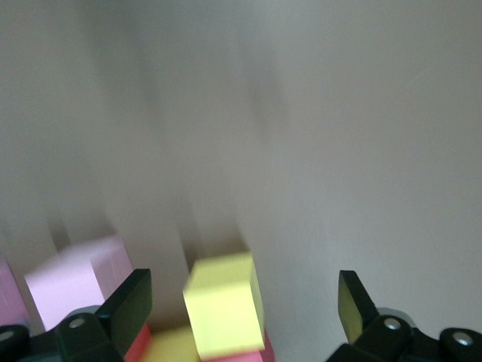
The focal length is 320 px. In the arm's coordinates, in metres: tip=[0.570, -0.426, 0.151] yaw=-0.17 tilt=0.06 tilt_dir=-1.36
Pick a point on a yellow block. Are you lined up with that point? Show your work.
Yellow block: pixel (172, 345)
Spot straight below the gripper: (251, 207)
Error right in the image ≈ -0.083 m
Error up in the image ≈ -0.137 m
Image right, in the arm's axes = (cos(yaw), sin(yaw)) = (cos(-0.17), sin(-0.17)) = (0.986, -0.169)
Image up, in the arm's axes = (-sin(yaw), cos(yaw)) = (0.169, 0.986)
Move = error right × image right + error up × image up = -0.083 × (0.986, -0.169) + (-0.137) × (0.169, 0.986) = (-0.105, -0.121) m
Goal = tip + move = (0.570, -0.426) + (-0.105, -0.121) = (0.465, -0.547) m
Distance to move = √((-0.105)² + (-0.121)²) = 0.160 m
Lined up (within 0.02 m)? 0.160 ≥ 0.02, so no
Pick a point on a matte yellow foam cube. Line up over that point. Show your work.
Matte yellow foam cube: pixel (223, 300)
Spot straight below the gripper: (251, 207)
Error right in the image ≈ -0.023 m
Error up in the image ≈ -0.056 m
Image right, in the arm's axes = (cos(yaw), sin(yaw)) = (cos(-0.17), sin(-0.17)) = (0.986, -0.169)
Image up, in the arm's axes = (-sin(yaw), cos(yaw)) = (0.169, 0.986)
Move = error right × image right + error up × image up = -0.023 × (0.986, -0.169) + (-0.056) × (0.169, 0.986) = (-0.032, -0.051) m
Goal = tip + move = (0.570, -0.426) + (-0.032, -0.051) = (0.538, -0.477) m
Distance to move = √((-0.032)² + (-0.051)²) = 0.060 m
Already lined up (within 0.02 m)? 0.060 ≥ 0.02, so no
